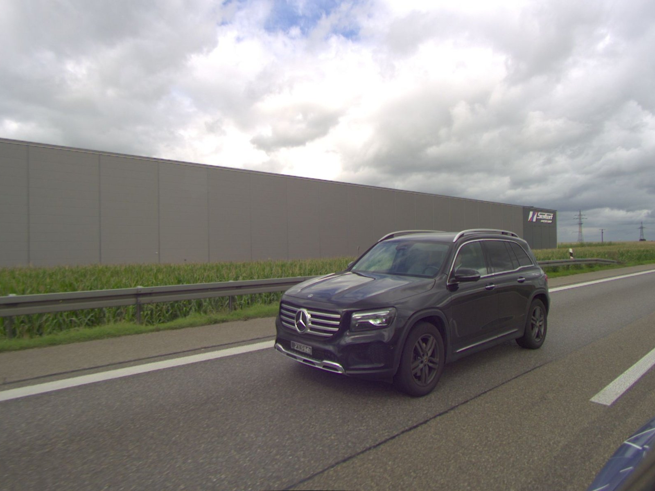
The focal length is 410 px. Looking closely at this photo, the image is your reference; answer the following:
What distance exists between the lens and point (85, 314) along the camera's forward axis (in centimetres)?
1272

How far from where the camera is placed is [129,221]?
52.1 m

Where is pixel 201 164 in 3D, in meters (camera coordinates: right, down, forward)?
(-18.58, -11.52, 59.05)

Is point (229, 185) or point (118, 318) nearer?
point (118, 318)

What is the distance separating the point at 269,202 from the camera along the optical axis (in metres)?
67.1

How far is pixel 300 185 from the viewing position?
235 ft

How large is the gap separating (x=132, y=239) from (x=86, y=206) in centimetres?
669

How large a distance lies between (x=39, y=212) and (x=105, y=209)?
7.03 metres

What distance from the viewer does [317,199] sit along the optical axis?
7425 centimetres

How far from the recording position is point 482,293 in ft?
16.3

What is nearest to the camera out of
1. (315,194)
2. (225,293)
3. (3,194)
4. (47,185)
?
(225,293)

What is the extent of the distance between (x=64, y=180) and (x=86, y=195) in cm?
289

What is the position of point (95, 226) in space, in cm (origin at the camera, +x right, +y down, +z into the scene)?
(-2889, -227, 4948)

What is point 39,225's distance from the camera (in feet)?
149

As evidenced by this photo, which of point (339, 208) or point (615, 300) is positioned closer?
point (615, 300)

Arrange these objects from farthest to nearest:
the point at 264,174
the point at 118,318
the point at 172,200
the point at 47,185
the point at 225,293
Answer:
1. the point at 264,174
2. the point at 172,200
3. the point at 47,185
4. the point at 118,318
5. the point at 225,293

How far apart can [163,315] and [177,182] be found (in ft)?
151

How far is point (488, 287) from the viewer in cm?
485

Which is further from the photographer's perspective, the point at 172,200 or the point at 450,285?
the point at 172,200

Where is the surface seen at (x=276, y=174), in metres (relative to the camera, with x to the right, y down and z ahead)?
(-8.65, -11.56, 68.15)

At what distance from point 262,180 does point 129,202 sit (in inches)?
833

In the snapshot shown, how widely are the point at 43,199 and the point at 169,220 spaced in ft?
48.7

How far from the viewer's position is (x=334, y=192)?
7698 cm
